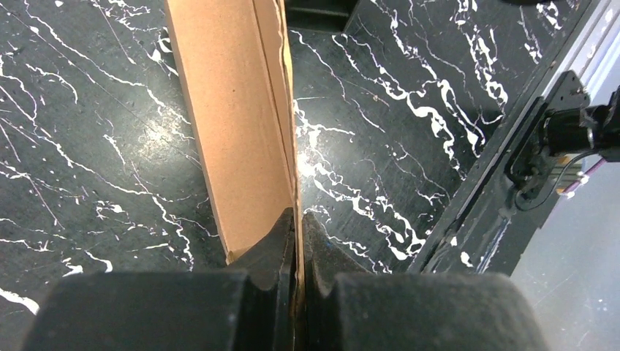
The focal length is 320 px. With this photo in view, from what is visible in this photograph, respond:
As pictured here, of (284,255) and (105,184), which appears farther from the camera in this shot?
(105,184)

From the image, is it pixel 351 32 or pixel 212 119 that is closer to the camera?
pixel 212 119

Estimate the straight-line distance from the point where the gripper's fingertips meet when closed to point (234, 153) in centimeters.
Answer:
8.1

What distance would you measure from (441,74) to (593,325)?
1.650 ft

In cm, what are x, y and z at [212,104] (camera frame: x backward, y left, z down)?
(-20.7, 6.0, -4.8)

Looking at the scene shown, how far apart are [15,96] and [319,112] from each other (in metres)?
0.24

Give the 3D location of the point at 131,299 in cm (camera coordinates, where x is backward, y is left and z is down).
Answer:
(-3.2, 1.8, 1.2)

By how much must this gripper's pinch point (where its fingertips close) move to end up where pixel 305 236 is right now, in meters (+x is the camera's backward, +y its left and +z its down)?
(0.042, -0.003, 0.002)

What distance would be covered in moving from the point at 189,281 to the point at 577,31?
2.173 ft

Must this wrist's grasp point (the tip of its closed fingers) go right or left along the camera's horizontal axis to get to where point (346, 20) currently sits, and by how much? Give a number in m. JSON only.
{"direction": "right", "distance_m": 0.036}

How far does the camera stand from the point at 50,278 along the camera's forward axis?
241 mm

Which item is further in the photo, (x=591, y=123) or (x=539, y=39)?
(x=539, y=39)

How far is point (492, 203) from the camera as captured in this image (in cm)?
42.2

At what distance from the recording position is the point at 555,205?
46.8cm

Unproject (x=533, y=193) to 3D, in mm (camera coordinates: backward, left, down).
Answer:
(-442, -324, 21)

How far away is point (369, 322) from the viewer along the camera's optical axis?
0.03 metres

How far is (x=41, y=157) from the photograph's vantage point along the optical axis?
0.24 metres

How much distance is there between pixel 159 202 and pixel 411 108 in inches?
11.19

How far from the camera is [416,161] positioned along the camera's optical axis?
370 mm

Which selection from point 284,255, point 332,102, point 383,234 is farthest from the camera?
point 383,234

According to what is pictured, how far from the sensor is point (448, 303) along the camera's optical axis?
32 mm

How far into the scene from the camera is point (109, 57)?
9.88 inches

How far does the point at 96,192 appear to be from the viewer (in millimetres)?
251

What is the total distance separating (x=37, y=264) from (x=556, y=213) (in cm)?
62.7

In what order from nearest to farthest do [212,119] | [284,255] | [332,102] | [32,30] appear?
[284,255] < [212,119] < [32,30] < [332,102]

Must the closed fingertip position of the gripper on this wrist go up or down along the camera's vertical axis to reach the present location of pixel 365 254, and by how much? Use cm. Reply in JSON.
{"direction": "down", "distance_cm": 6.6}

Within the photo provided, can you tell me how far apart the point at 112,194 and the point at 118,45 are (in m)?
0.12
